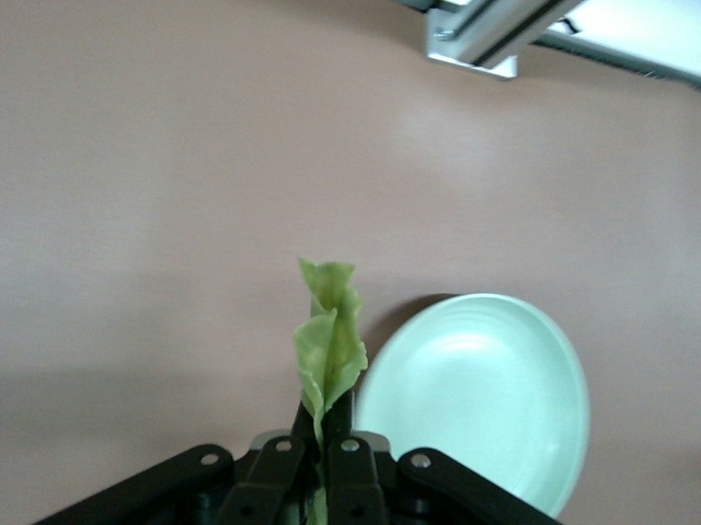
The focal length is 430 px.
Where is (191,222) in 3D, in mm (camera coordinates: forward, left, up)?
(270, 104, 29)

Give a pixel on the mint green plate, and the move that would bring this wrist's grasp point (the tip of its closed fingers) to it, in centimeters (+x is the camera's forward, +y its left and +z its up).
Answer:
(482,395), offset (15.9, -10.9, -3.6)

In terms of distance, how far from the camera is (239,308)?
278 millimetres

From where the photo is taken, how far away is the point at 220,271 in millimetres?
275

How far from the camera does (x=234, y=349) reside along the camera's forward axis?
27.6cm

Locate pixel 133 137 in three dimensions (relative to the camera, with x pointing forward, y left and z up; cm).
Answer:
(26.2, 13.7, 8.1)

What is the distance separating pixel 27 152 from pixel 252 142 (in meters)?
0.128

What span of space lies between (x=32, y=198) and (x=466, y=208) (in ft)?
0.958

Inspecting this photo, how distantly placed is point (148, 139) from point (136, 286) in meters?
0.092

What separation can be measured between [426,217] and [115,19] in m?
0.244

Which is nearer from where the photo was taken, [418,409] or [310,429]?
[310,429]

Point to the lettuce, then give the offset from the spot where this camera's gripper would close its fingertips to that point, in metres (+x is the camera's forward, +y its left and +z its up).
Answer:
[330,340], offset (-0.025, -0.003, 0.038)

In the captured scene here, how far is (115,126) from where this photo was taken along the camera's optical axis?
0.848ft

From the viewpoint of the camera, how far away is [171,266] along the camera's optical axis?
265mm

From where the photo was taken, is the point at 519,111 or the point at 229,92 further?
the point at 519,111

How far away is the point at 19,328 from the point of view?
23.7 centimetres

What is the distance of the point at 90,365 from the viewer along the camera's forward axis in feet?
0.814

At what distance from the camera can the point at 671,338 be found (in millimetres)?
412
